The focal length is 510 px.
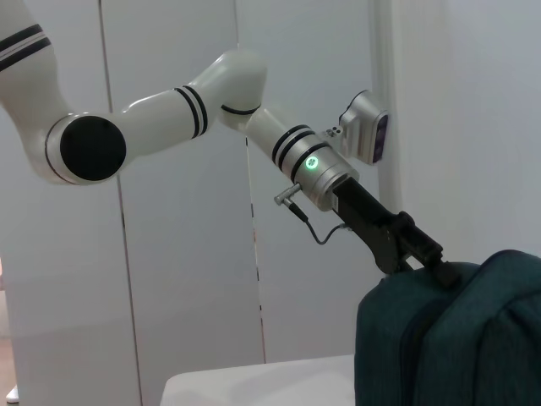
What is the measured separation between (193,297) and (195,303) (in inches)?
0.82

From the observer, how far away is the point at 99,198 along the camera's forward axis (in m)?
1.562

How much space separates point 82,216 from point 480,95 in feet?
3.856

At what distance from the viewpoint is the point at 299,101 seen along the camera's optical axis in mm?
1503

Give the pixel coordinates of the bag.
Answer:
(456, 338)

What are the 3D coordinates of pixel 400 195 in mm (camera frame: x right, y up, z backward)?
(336, 24, -1393)

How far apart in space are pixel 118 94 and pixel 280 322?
862mm

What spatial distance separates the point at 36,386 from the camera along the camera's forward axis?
1580 mm

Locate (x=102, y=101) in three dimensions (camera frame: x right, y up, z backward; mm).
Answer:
(-516, 307, -1531)

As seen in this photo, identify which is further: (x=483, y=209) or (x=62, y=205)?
(x=62, y=205)

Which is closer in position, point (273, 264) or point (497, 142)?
point (497, 142)

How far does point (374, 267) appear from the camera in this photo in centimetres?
161.0

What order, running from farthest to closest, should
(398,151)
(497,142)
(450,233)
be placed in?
1. (398,151)
2. (450,233)
3. (497,142)

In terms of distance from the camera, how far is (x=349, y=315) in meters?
1.637

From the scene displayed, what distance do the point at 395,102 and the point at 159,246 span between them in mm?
822

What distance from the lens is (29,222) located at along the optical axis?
154.1cm

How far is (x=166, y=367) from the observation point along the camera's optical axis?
1.626 metres

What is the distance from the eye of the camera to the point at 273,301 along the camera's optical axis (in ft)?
5.364
